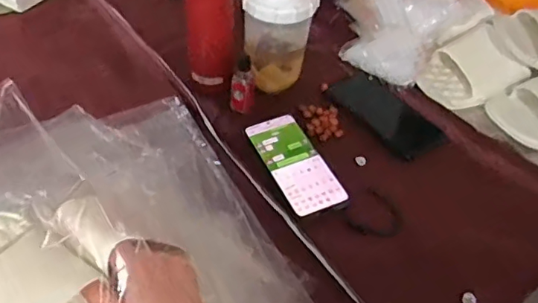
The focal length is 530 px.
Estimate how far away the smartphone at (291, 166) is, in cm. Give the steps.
Edges: (268, 120), (325, 210)
Real span parallel to the image plane: about 13.9 cm
Span in pixels = sqrt((325 - 268)^2 + (210 - 120)^2) = 107 px
Distance from the camera = focal length * real span / span in pixels = 530 * 13.9 / 107 = 68.9 cm
